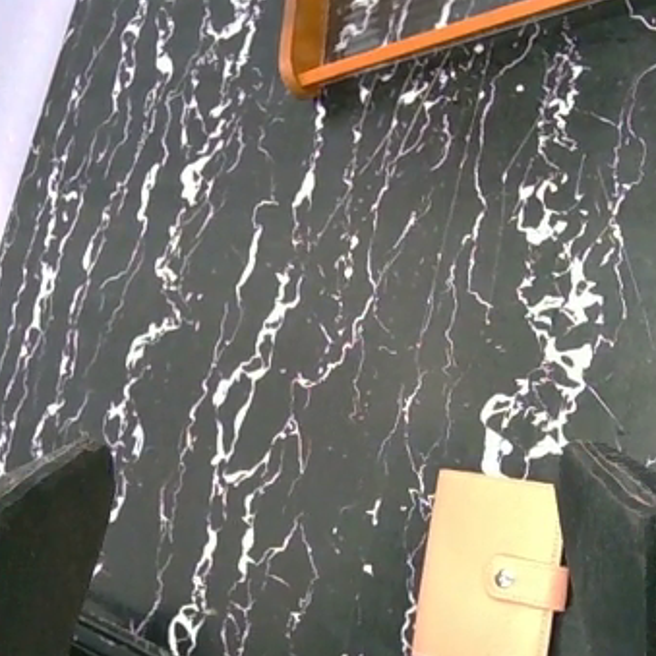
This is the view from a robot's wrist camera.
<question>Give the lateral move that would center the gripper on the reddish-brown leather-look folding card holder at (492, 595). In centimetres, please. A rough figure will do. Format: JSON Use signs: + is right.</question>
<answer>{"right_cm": 7}</answer>
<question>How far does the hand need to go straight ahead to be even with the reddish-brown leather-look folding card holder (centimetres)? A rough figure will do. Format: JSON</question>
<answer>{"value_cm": 8}</answer>
